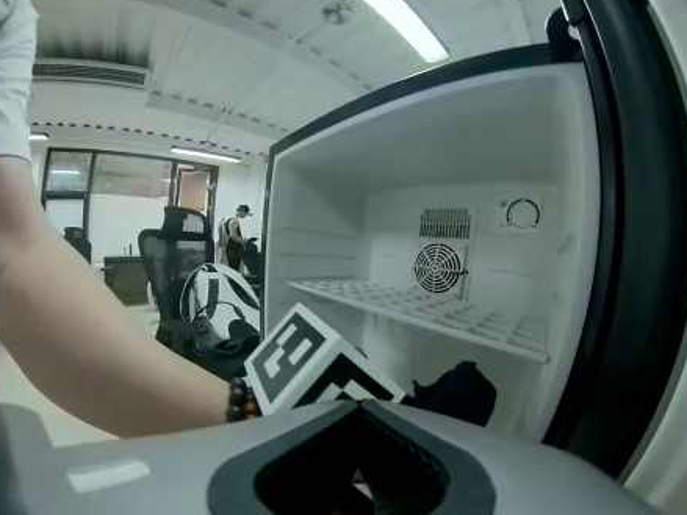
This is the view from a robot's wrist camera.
<question>Could you tell me whether the fan grille would fit into a gap 160 millimetres wide?</question>
<answer>yes</answer>
<question>How far into the scene is the fan grille, counting from the camera? Answer in millimetres. Tell me briefly.</question>
<answer>Roughly 371 millimetres.</answer>
